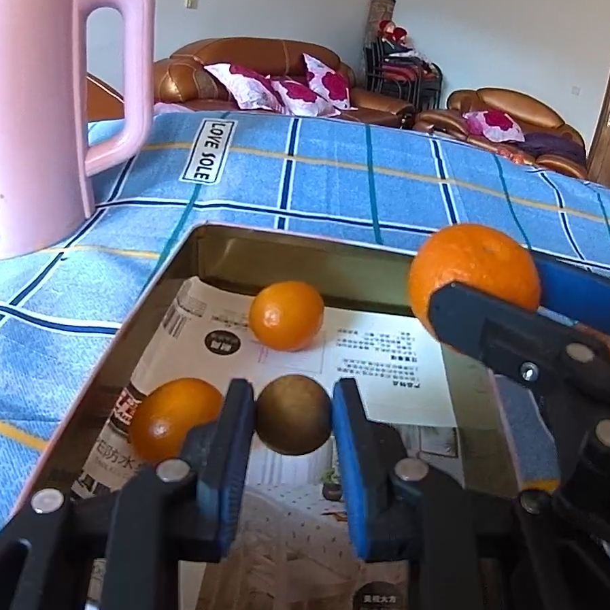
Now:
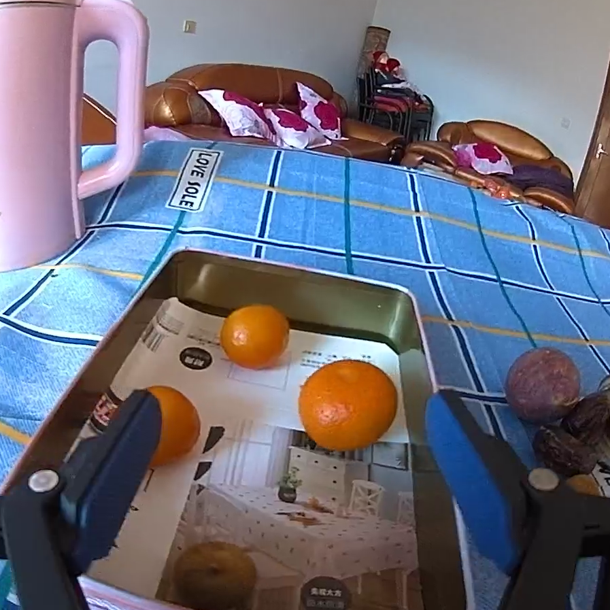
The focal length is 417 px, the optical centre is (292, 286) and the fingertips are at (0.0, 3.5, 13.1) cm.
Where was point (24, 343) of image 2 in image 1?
[33, 334]
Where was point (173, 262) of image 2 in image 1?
[194, 238]
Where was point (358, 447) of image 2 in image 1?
[405, 433]
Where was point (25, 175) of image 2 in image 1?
[27, 154]
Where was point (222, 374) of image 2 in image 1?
[252, 358]
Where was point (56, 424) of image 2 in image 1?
[75, 424]
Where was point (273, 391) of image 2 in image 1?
[308, 375]
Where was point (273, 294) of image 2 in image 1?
[301, 269]
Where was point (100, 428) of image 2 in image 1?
[122, 427]
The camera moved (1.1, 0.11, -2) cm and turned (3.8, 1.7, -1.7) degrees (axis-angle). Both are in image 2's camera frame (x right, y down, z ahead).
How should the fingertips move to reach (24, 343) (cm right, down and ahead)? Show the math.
Same point in image 1: (33, 334)
Lens distortion: too large to triangulate
Estimated depth: about 20.6 cm
Right of the camera: about -15.7 cm
Down from the camera: about 3.3 cm
From the fingertips = (right, down, depth) - fingertips = (-15.7, 3.3, 20.6) - (0.0, 3.5, 13.1) = (-15.7, -0.2, 7.5) cm
If I closed now, would that point be between the fingertips? no
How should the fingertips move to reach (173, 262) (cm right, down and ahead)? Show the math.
Same point in image 1: (194, 238)
Lens distortion: small
Without the rotation = (194, 238) rotated by (-3.8, -1.7, 1.7) degrees = (183, 263)
Disparity in x = 183 - 173 = 10 px
Pixels from centre = 183 - 292 = -109 px
Depth = (focal length * move right - pixels from centre * move ahead) / disparity = (417 * 1.1 - (-109) * (-2)) / 10 = (458.7 - 218) / 10 = 240.7 / 10 = 24.1 cm
Right of the camera: about -7.1 cm
Down from the camera: about -1.4 cm
From the fingertips = (right, down, depth) - fingertips = (-7.1, -1.4, 24.1) - (0.0, 3.5, 13.1) = (-7.1, -4.9, 11.0) cm
If I closed now, would that point be between the fingertips? no
